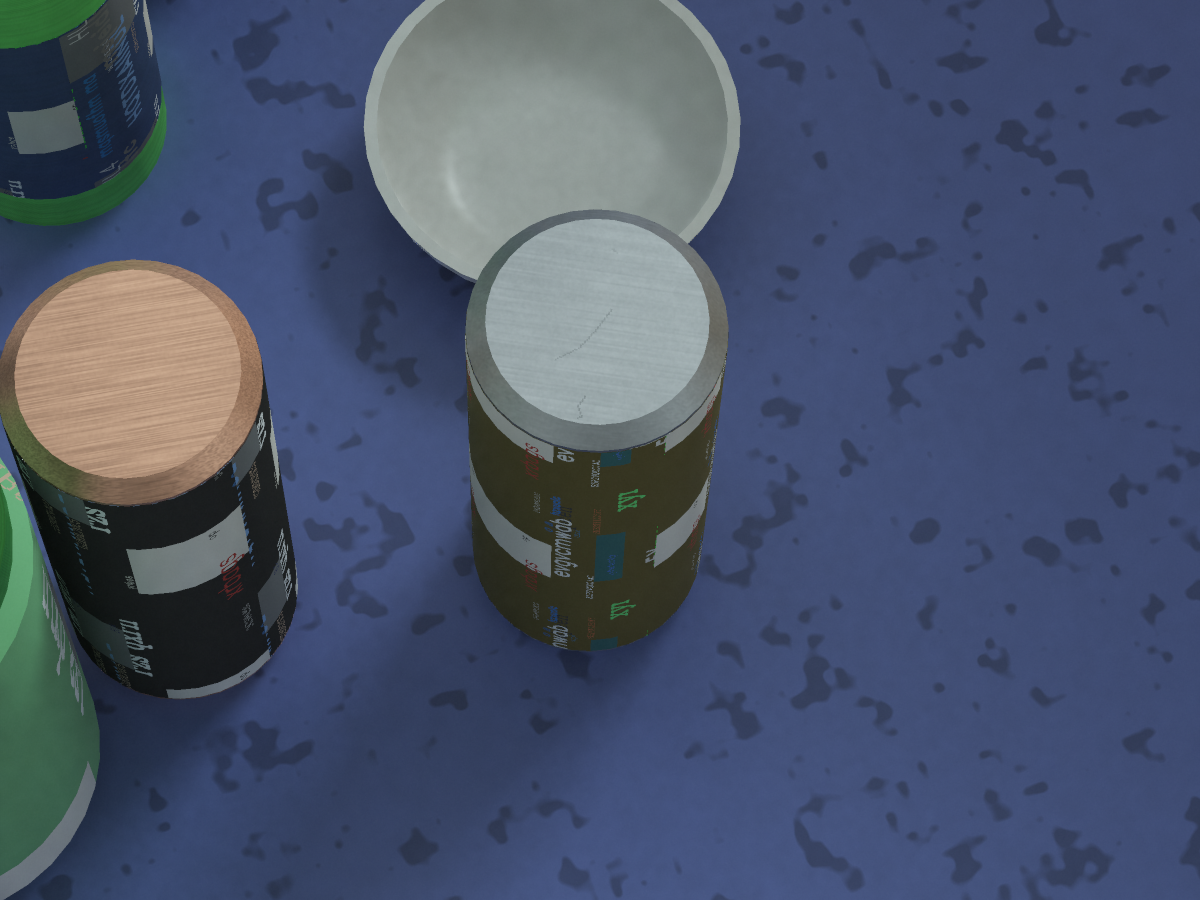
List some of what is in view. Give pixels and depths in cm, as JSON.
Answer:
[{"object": "bowl", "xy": [547, 120], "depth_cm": 91.5}]

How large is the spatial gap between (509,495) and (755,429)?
0.12 metres

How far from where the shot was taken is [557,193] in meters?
0.91

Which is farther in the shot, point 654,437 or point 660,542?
point 660,542

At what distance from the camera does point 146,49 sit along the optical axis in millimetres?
871

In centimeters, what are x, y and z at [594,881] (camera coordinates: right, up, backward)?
(-0.1, -9.7, -84.9)

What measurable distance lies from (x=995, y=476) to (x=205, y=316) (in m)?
0.22

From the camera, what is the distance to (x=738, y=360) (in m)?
0.90

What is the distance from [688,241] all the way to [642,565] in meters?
0.10

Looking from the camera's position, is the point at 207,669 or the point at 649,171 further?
the point at 649,171

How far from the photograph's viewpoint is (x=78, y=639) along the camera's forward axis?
33.86 inches

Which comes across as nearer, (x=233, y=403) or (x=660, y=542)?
(x=233, y=403)

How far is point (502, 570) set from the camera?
838 millimetres

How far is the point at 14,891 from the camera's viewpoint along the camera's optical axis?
0.84 meters

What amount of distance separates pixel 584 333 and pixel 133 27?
0.16m

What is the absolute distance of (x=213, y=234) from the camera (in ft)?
2.97

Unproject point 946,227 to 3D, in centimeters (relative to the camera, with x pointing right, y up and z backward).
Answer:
(8.4, 5.4, -91.1)

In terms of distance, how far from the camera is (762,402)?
2.930 feet
